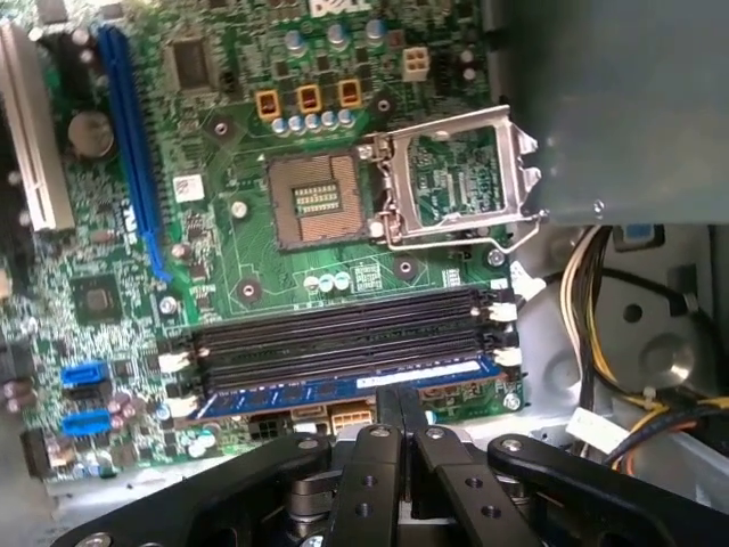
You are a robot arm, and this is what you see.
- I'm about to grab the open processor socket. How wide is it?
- roughly 39 mm
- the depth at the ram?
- roughly 192 mm
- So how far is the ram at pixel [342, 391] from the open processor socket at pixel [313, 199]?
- roughly 87 mm
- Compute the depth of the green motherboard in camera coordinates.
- roughly 211 mm
